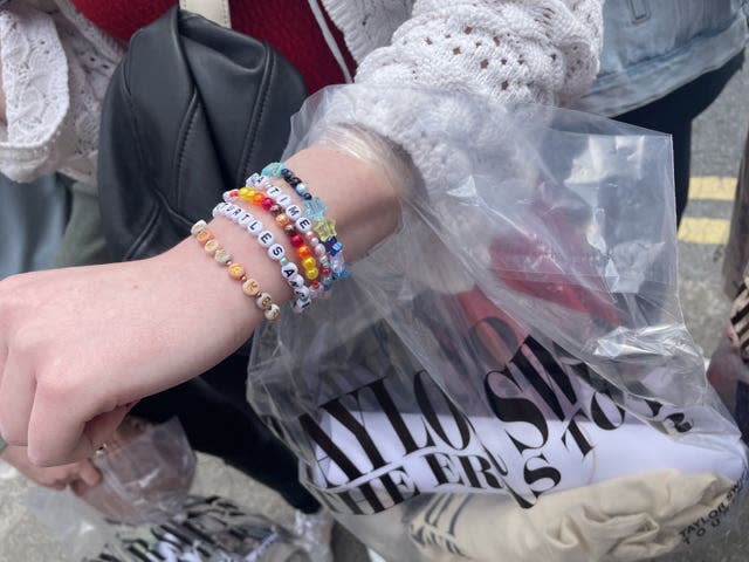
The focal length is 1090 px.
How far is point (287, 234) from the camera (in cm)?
49.7
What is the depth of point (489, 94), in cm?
54.5
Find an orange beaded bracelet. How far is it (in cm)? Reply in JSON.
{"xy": [235, 271], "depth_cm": 48.3}
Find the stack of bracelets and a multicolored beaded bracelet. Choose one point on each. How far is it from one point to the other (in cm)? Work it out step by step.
Stack of bracelets: at (295, 227), depth ≈ 49.6 cm
Multicolored beaded bracelet: at (314, 216), depth ≈ 49.9 cm
Difference in the image plane ≈ 1.0 cm
Depth difference = 49.9 − 49.6 = 0.3 cm
Distance = √(difference in the image plane² + depth difference²) = √(1.0² + 0.3²) = 1.0 cm
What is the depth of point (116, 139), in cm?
60.7
